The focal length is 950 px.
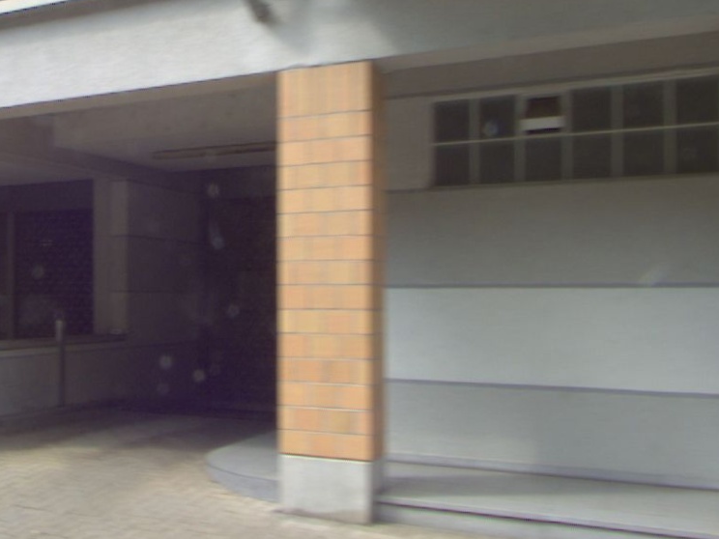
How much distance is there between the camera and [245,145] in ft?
34.8

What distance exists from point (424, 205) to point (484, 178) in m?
0.46

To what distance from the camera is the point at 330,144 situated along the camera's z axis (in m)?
6.17

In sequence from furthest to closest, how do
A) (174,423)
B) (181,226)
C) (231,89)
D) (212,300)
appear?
(212,300)
(181,226)
(174,423)
(231,89)

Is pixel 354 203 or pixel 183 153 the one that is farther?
pixel 183 153

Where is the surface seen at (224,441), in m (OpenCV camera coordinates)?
(-1.24, 1.53, 8.70)

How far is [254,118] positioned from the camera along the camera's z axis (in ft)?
31.4

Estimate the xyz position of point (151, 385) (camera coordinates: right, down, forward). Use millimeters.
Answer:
(-2727, 1484, 12291)

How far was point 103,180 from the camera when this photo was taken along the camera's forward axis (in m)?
11.9

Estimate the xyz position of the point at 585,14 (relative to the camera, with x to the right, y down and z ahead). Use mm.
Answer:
(1211, -1366, 5752)

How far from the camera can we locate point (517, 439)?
23.3ft

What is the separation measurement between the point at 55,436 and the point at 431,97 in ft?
14.9

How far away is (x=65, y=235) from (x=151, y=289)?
6.28 metres

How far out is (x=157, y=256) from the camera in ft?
40.8

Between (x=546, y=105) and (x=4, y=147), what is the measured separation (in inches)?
212

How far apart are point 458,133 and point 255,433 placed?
3697 millimetres

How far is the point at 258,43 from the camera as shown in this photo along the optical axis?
6.35 m

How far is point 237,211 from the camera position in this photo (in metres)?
14.9

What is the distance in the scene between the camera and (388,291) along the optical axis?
21.9 ft

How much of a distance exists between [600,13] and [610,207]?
1610 mm

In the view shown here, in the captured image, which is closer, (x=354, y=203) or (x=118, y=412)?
(x=354, y=203)

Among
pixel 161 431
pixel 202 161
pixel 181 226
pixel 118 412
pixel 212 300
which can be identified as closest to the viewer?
pixel 161 431

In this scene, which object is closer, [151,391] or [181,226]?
[151,391]
